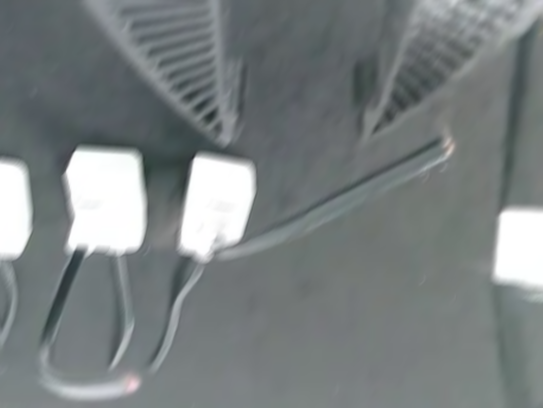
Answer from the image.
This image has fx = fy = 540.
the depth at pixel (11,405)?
36.4 centimetres

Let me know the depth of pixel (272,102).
23.4 centimetres

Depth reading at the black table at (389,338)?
34.0 centimetres

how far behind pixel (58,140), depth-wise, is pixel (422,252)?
4.5 centimetres

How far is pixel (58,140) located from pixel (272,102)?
9.6 centimetres

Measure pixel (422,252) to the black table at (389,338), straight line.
7.6 centimetres

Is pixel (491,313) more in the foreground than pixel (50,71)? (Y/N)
N

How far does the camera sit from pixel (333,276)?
30.2 centimetres

